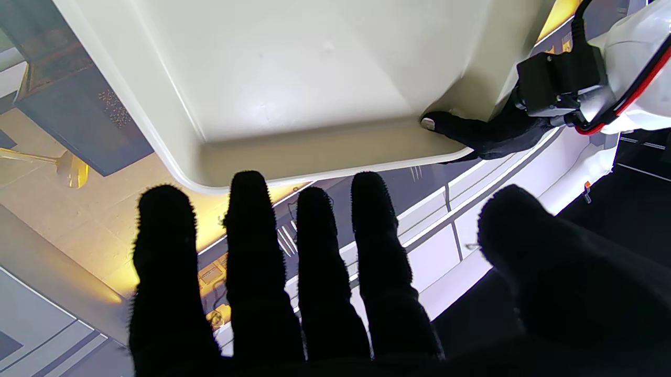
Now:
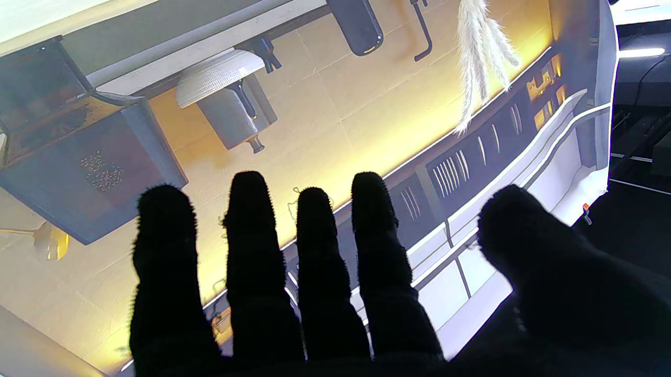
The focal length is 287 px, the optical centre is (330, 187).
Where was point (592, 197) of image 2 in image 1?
[596, 176]
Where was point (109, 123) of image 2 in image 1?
hidden
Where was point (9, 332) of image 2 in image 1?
[35, 250]
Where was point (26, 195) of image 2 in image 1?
[48, 123]
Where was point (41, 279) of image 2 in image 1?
[63, 204]
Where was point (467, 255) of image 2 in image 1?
[463, 219]
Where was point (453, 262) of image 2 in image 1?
[448, 225]
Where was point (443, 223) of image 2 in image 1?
[443, 187]
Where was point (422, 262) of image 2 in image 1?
[418, 223]
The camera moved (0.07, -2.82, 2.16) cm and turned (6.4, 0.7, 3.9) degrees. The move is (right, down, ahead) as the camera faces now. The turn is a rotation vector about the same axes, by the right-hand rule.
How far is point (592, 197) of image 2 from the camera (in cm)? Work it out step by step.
In image 1: (596, 176)
Lens distortion: small
Corrected for the turn = (596, 176) rotated by (-6.4, -0.7, -3.9) degrees = (589, 190)
Disparity in y = 190 - 197 = -7 px, too small to triangulate
Estimated depth ≈ 114.8 cm
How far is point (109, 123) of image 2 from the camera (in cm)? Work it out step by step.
In image 1: hidden, so can't triangulate
Estimated depth ≈ 40.3 cm
